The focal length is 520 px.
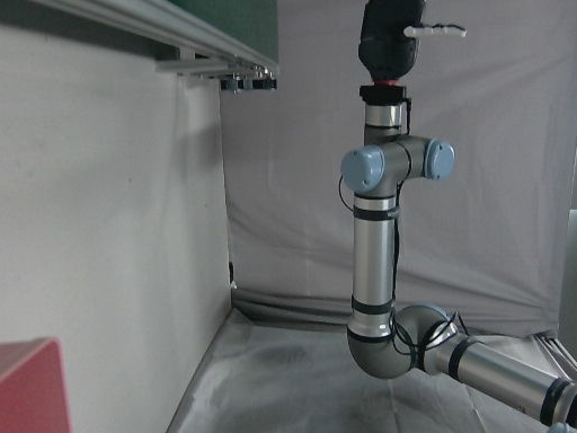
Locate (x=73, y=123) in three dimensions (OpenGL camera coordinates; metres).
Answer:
(-0.273, 0.119, -0.678)

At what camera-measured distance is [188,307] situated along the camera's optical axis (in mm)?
1200

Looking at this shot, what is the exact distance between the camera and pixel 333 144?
4.607 ft

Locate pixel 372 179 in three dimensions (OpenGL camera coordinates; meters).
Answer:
(0.137, 0.060, -0.845)

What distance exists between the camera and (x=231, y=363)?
1.178m

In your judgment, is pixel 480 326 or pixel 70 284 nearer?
pixel 70 284

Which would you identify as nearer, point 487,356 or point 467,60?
point 487,356

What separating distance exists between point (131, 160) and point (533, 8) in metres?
1.017

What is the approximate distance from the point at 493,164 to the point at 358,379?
26.19 inches

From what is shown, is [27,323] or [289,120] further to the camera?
[289,120]

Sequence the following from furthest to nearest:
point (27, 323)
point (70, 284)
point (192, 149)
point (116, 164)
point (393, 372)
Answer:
point (192, 149), point (393, 372), point (116, 164), point (70, 284), point (27, 323)

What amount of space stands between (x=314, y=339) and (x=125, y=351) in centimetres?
52.8

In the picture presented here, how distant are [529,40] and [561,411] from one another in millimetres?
894

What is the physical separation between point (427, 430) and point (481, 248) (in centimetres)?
62.2

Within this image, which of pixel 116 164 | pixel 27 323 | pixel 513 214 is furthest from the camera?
pixel 513 214

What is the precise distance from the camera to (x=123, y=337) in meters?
0.850

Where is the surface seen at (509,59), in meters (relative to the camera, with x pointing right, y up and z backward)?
(0.552, 0.392, -1.268)

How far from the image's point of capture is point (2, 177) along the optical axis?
54.1 cm

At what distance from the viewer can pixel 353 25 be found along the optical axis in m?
1.311

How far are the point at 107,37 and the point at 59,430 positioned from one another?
0.529 metres

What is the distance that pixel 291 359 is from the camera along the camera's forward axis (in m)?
1.176

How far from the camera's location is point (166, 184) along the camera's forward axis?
1034 millimetres

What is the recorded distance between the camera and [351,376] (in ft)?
3.645
